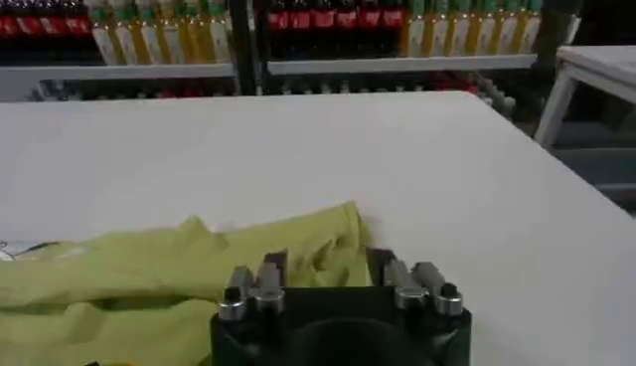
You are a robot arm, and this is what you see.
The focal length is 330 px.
**Question:** Between the surface at x=548, y=156 and the surface at x=17, y=345, which is further from where the shot was taken?
**Answer:** the surface at x=548, y=156

**Question:** Need depth of the surface at x=500, y=327 from the camera. I need it in m.
**Answer:** 0.231 m

**Question:** is the T-shirt at x=149, y=274 more distant from the lens than the surface at x=507, y=34
(yes/no)
If it isn't there, say can't see it.
**Answer:** no

